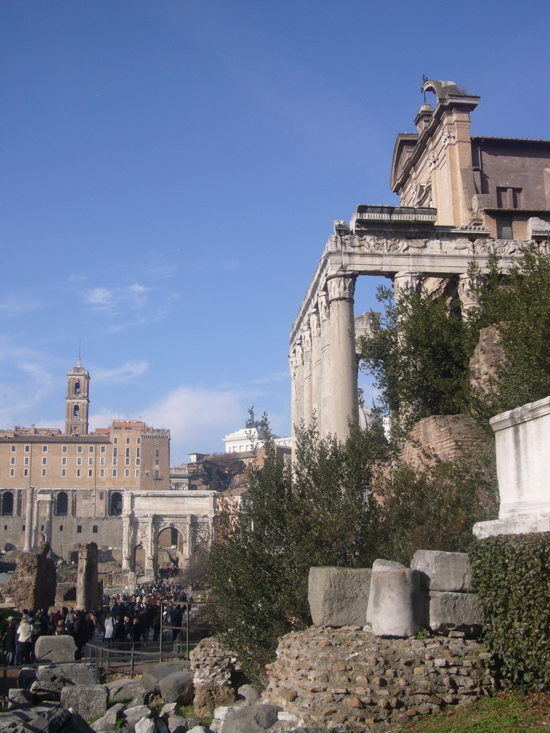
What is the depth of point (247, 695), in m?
10.203
